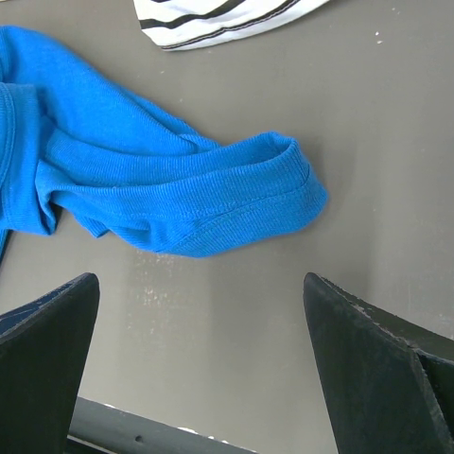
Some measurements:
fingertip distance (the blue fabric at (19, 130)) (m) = 0.17
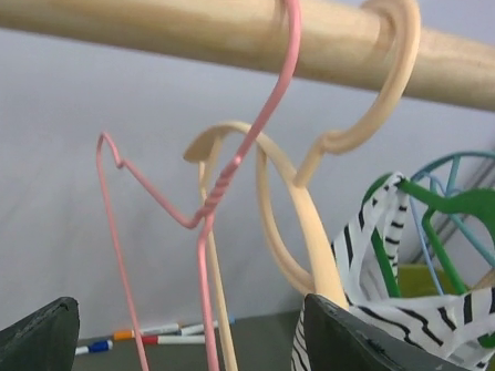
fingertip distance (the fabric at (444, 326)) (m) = 0.23
